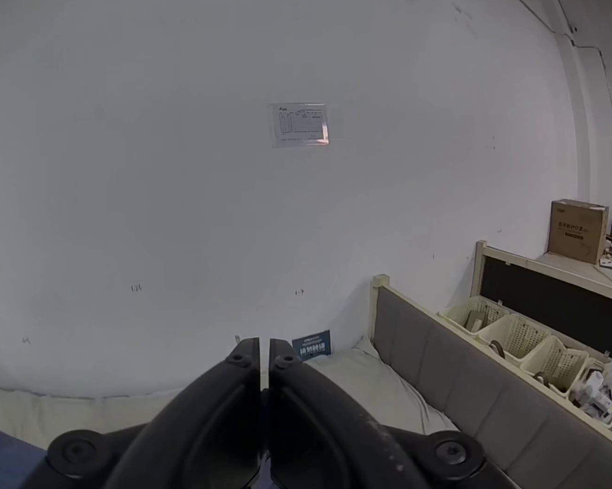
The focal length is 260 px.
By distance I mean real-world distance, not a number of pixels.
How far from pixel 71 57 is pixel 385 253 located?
1514mm

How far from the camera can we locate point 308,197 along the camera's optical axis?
3.170ft

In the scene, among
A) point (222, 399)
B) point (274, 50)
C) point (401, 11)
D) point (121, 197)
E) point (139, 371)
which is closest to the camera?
point (222, 399)

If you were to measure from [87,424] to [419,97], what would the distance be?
1.978 meters

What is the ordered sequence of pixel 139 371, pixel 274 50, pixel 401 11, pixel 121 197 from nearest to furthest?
pixel 121 197, pixel 274 50, pixel 139 371, pixel 401 11

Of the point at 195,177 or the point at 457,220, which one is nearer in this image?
the point at 195,177

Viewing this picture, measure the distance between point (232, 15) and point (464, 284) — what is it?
5.935 feet

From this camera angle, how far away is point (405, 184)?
44.22 inches

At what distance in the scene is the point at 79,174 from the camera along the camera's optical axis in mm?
644

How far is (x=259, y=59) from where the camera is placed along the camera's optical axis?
0.782 m

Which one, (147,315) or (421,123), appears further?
(421,123)

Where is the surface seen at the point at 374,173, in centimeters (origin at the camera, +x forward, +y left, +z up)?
(104.9, -28.8, 29.0)

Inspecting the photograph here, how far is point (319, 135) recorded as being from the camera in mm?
929

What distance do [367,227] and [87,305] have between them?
1.158 m

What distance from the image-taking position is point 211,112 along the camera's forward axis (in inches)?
30.36

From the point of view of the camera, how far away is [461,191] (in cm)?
128.3

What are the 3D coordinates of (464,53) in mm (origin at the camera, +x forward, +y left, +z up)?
(1129, -994, 1097)

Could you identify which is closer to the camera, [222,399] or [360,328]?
[222,399]

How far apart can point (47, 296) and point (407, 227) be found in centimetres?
156.2

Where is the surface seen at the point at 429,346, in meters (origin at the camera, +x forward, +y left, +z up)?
(0.765, -0.406, -0.330)

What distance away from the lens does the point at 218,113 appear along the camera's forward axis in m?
0.781

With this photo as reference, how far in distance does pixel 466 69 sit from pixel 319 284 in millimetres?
1487

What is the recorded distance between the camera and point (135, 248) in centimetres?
77.6
